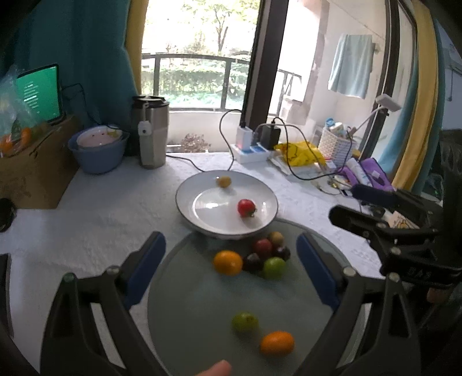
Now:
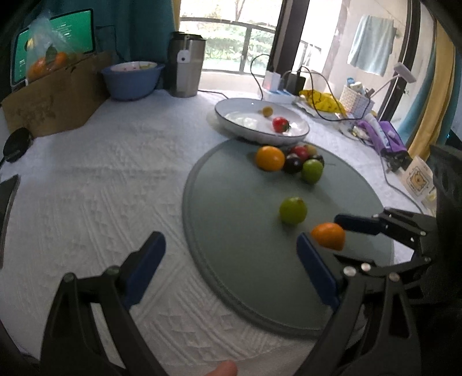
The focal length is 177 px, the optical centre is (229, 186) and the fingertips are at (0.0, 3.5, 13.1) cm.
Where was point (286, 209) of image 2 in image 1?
[236, 325]
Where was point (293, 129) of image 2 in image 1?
[259, 213]
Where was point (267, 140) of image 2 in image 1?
[227, 237]
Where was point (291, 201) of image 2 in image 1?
[242, 317]
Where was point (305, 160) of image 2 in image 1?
[266, 258]
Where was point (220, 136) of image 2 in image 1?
[182, 228]
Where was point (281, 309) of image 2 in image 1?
out of view
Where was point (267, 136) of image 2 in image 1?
[227, 236]
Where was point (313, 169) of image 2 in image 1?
[274, 268]
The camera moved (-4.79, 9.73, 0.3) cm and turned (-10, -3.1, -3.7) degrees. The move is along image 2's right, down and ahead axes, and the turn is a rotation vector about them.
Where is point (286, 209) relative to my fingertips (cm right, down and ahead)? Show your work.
Same point in image 1: (236, 325)
Lens distortion: too large to triangulate
Depth by eye ≈ 16.6 cm
Right of the camera ≈ 5.6 cm
Down from the camera ≈ 2.2 cm
From the fingertips = (right, down, depth) − fingertips = (5.6, 2.2, 16.6) − (0.0, 3.5, 13.1) = (5.6, -1.3, 3.5) cm
Between the fingers? no
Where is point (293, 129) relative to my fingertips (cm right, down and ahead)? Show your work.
Same point in image 1: (259, 213)
Lens distortion: too large to triangulate
Depth by eye ≈ 31.7 cm
Right of the camera ≈ 12.6 cm
Down from the camera ≈ -11.1 cm
From the fingertips = (right, down, depth) − fingertips = (12.6, -11.1, 31.7) − (0.0, 3.5, 13.1) = (12.6, -14.6, 18.6) cm
Between the fingers? no
